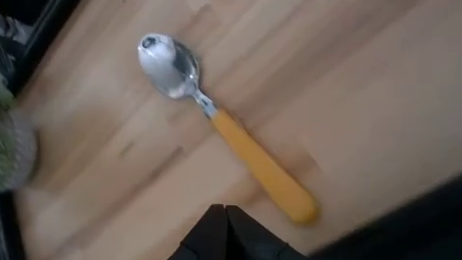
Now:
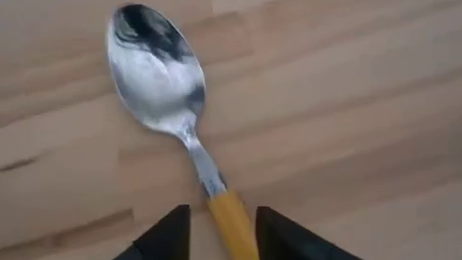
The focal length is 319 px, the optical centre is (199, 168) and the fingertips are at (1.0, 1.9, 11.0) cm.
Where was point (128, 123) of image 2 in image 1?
[166, 101]
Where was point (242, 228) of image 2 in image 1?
[228, 127]
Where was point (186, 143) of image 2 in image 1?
[195, 96]
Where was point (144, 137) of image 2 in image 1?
[176, 105]
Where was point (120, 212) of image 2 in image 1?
[176, 149]
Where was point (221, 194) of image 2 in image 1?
[216, 114]
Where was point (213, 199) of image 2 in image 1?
[213, 119]
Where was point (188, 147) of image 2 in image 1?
[196, 98]
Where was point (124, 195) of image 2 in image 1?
[174, 141]
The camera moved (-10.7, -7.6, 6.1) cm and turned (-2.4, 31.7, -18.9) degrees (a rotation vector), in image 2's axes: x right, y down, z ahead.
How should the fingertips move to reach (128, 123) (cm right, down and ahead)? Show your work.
Same point in image 1: (166, 101)
Lens distortion: small
Corrected for the turn = (166, 101) rotated by (2.4, -31.7, 18.9) degrees = (-8, 27)
Parallax in x = -8 − 128 = -136 px
Pixels from centre = -8 − 199 = -207 px
Depth = (focal length × move right − pixels from centre × move ahead) ÷ parallax = (319 × (-10.7) − (-207) × 6.1) ÷ (-136) = (-3413.3 − (-1262.7)) ÷ (-136) = -2150.6 ÷ (-136) = 15.8 cm
Right of the camera = (x − centre x) × depth ÷ focal length = (128 − 199) × 15.8 ÷ 319 = -3.5 cm
Down from the camera = (y − centre y) × depth ÷ focal length = (123 − 168) × 15.8 ÷ 319 = -2.2 cm
Offset = (right, down, depth) − fingertips = (-3.5, -2.2, 15.8) − (1.0, 1.9, 11.0) = (-4.5, -4.1, 4.8) cm
If I closed now, would that point be between the fingertips? no
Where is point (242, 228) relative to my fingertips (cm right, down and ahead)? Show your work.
Same point in image 1: (228, 127)
Lens distortion: small
Corrected for the turn = (228, 127) rotated by (2.4, -31.7, 18.9) degrees = (60, 90)
Parallax in x = 60 − 242 = -182 px
Pixels from centre = 60 − 199 = -139 px
Depth = (focal length × move right − pixels from centre × move ahead) ÷ parallax = (319 × (-10.7) − (-139) × 6.1) ÷ (-182) = (-3413.3 − (-847.9)) ÷ (-182) = -2565.4 ÷ (-182) = 14.1 cm
Right of the camera = (x − centre x) × depth ÷ focal length = (242 − 199) × 14.1 ÷ 319 = 1.9 cm
Down from the camera = (y − centre y) × depth ÷ focal length = (228 − 168) × 14.1 ÷ 319 = 2.7 cm
Offset = (right, down, depth) − fingertips = (1.9, 2.7, 14.1) − (1.0, 1.9, 11.0) = (0.9, 0.8, 3.1) cm
If I closed now, would that point be between the fingertips? no
